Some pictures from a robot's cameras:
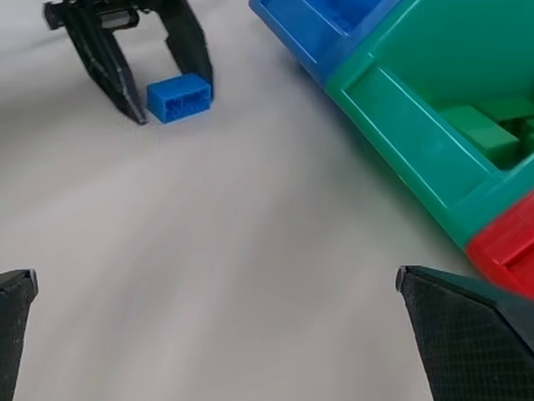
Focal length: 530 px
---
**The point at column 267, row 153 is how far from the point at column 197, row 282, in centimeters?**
The distance of the point at column 197, row 282 from the point at column 267, row 153 is about 9.5 cm.

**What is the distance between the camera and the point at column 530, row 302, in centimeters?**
Looking through the camera, the point at column 530, row 302 is about 8.1 cm away.

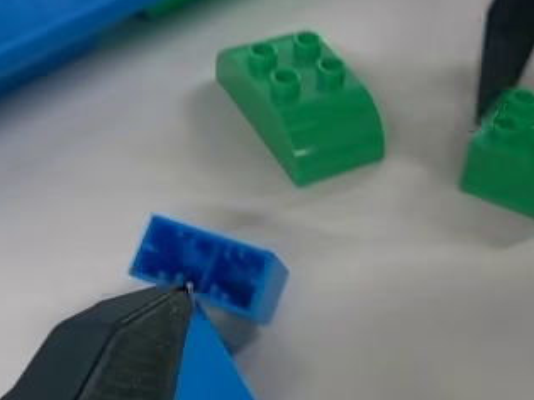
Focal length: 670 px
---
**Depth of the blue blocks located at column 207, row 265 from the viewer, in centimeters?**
Seen from the camera, the blue blocks located at column 207, row 265 lies at a depth of 15.9 cm.

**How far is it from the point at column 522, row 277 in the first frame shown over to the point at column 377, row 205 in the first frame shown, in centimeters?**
A string stretched from the point at column 522, row 277 in the first frame shown to the point at column 377, row 205 in the first frame shown would measure 7.7 cm.

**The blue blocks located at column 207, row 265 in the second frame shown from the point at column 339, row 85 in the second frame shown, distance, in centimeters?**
Measured in 3D, the distance from the blue blocks located at column 207, row 265 in the second frame shown to the point at column 339, row 85 in the second frame shown is 7.9 cm.

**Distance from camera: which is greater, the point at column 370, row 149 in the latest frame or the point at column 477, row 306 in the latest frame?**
Comparing the point at column 477, row 306 in the latest frame and the point at column 370, row 149 in the latest frame, the more distant object is the point at column 370, row 149 in the latest frame.

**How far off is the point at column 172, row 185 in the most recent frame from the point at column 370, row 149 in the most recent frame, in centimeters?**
The Euclidean distance from the point at column 370, row 149 in the most recent frame to the point at column 172, row 185 in the most recent frame measures 6.0 cm.

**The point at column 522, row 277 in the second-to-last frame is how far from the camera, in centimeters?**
The point at column 522, row 277 in the second-to-last frame lies at roughly 19.5 cm from the camera.

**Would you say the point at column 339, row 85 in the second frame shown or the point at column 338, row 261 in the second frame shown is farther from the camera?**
Comparing the point at column 339, row 85 in the second frame shown with the point at column 338, row 261 in the second frame shown, the object at greater depth is the point at column 339, row 85 in the second frame shown.

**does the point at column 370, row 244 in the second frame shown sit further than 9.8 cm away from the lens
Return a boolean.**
true

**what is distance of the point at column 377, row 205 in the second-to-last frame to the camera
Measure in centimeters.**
The estimated depth of the point at column 377, row 205 in the second-to-last frame from the camera is 25.7 cm.

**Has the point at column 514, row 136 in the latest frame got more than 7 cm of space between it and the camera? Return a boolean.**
true

